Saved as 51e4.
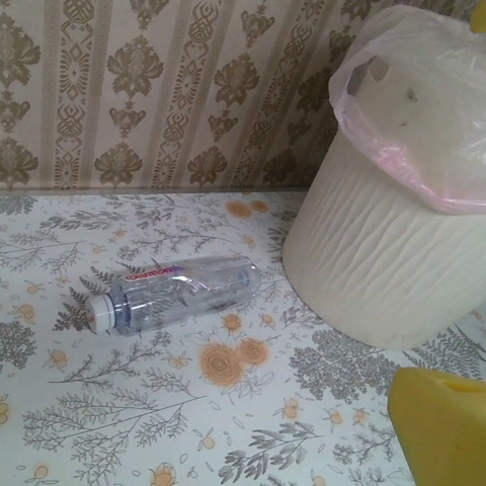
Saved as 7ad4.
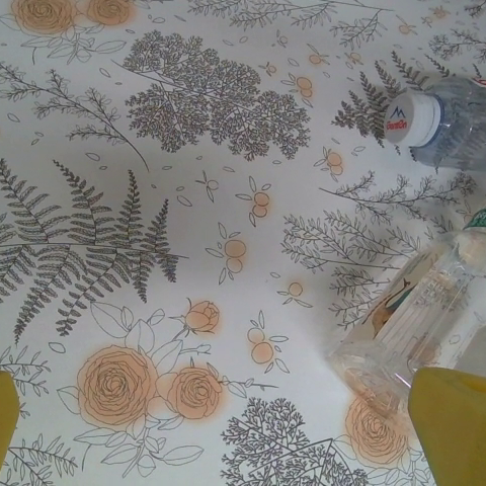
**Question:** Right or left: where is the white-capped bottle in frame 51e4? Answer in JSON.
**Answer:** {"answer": "left"}

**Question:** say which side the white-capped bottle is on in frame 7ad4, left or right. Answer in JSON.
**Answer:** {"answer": "right"}

